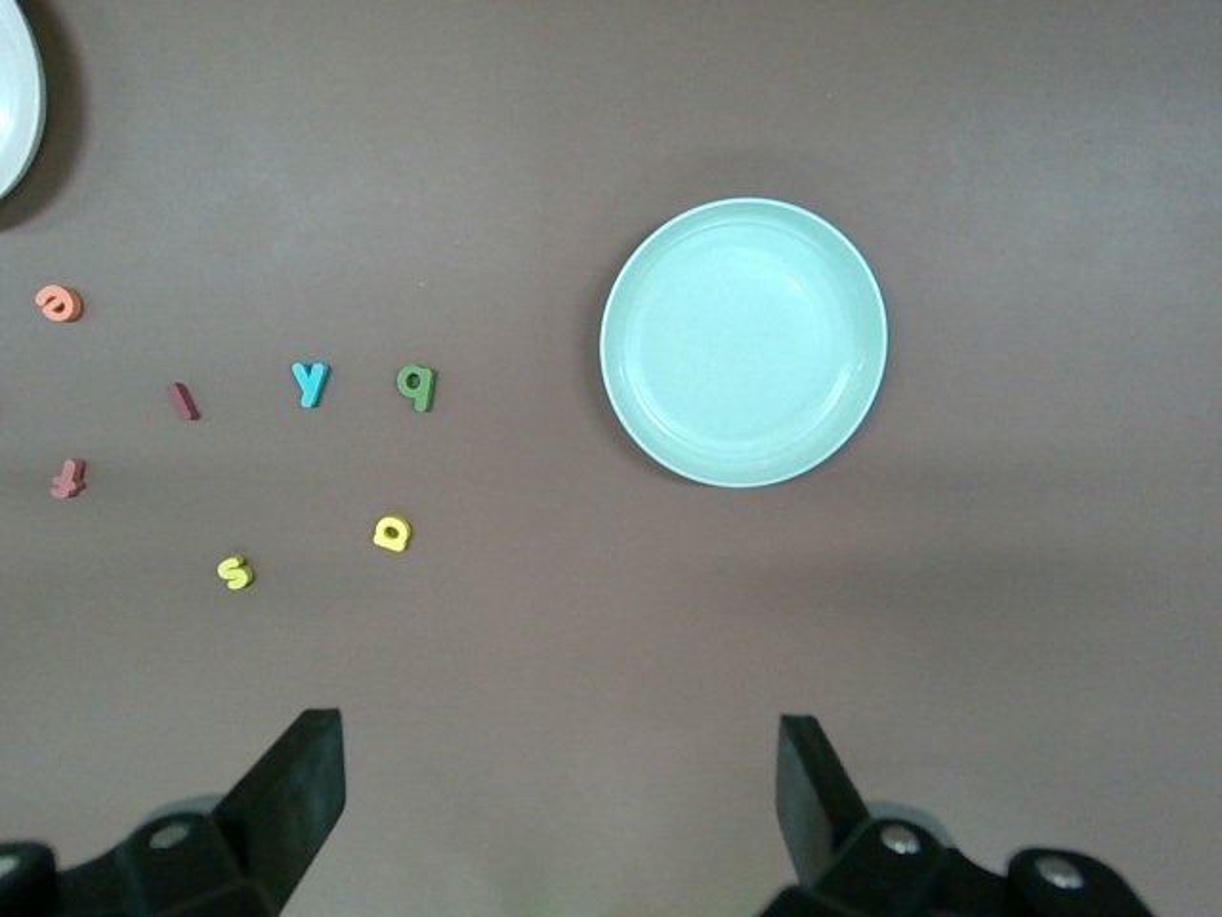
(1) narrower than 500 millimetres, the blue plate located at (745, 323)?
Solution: yes
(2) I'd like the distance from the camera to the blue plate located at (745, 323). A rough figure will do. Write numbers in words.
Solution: five hundred twenty-eight millimetres
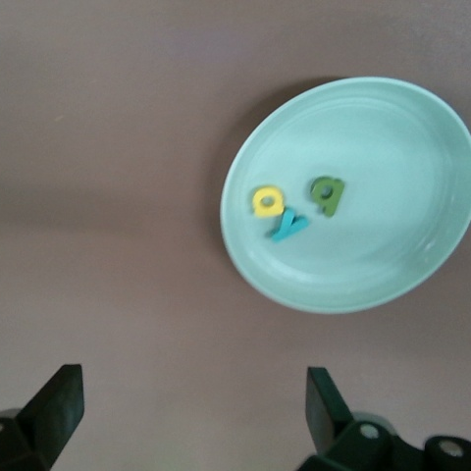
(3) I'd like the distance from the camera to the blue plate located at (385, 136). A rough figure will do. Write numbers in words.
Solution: two hundred eighty-nine millimetres
